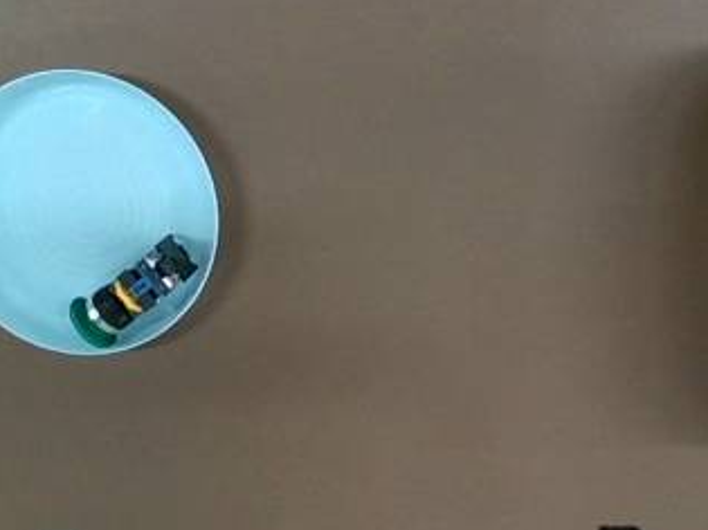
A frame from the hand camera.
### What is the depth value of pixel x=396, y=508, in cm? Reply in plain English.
Looking through the camera, pixel x=396, y=508 is about 59.8 cm away.

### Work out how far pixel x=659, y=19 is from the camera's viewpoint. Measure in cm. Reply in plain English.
In this image, the depth of pixel x=659, y=19 is roughly 50.6 cm.

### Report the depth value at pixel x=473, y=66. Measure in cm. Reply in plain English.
The camera is separated from pixel x=473, y=66 by 52.6 cm.

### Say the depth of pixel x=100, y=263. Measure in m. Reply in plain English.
Pixel x=100, y=263 is at a depth of 0.584 m.

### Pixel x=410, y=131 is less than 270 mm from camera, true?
no

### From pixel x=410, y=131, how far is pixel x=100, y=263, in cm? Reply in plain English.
Measured in 3D, the distance from pixel x=410, y=131 to pixel x=100, y=263 is 22.3 cm.

